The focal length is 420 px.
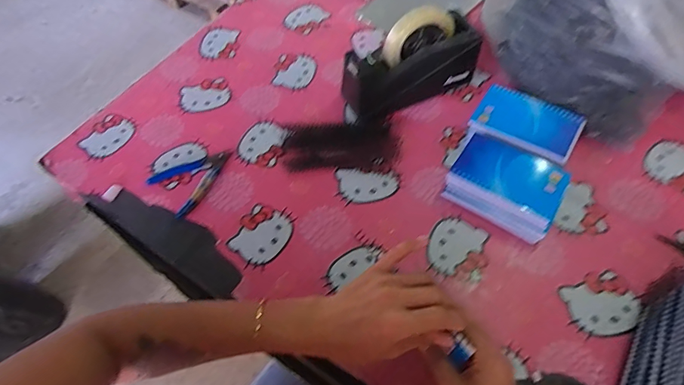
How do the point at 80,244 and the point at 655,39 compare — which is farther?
the point at 80,244

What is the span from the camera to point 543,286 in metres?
0.512

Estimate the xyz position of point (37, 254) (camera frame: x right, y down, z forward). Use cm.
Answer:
(-120.2, 24.3, 166.7)

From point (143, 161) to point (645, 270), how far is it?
696mm

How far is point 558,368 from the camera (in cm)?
46.2

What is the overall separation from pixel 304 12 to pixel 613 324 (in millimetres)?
720

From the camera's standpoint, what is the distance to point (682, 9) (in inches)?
20.31

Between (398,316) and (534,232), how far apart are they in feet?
0.805

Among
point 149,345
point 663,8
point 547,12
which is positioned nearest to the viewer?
point 149,345

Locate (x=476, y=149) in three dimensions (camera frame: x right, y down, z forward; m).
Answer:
(0.180, -0.057, 0.565)

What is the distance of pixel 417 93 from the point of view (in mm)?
658

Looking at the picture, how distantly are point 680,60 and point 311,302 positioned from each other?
0.547 meters

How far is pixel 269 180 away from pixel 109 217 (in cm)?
23.2

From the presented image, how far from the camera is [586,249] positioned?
1.747 ft

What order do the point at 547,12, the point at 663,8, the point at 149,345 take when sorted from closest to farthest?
1. the point at 149,345
2. the point at 663,8
3. the point at 547,12

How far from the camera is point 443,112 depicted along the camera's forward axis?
0.670 m

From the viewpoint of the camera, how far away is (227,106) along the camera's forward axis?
2.303ft

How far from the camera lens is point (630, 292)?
49.9 cm

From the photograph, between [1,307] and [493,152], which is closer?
[493,152]

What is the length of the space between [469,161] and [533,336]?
0.737 feet

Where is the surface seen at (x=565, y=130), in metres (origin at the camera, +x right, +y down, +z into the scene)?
(0.307, -0.084, 0.579)

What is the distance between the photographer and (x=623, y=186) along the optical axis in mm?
578

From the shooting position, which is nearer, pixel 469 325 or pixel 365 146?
pixel 469 325
